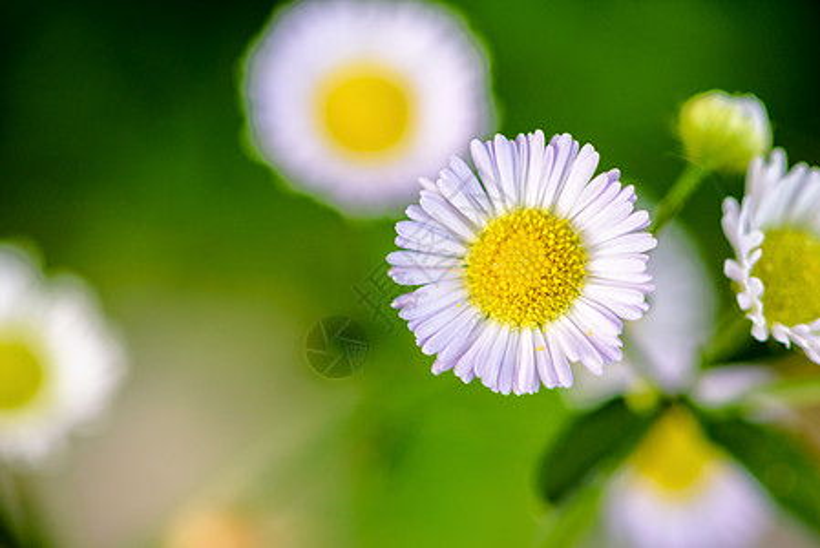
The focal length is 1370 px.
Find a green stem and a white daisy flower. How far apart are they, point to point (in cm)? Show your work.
Green stem: pixel (678, 196), depth ~ 9.4 cm
White daisy flower: pixel (523, 263), depth ~ 9.2 cm
Difference in the image plane ~ 1.2 cm
Depth difference = 9.4 - 9.2 = 0.2 cm
Straight-line distance = sqrt(difference in the image plane**2 + depth difference**2) = sqrt(1.2**2 + 0.2**2) = 1.2 cm
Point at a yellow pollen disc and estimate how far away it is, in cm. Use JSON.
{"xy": [526, 269], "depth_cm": 9.2}
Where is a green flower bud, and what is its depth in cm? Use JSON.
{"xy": [724, 130], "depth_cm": 10.4}
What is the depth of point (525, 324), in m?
0.090
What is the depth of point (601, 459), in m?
0.110
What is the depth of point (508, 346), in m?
0.088
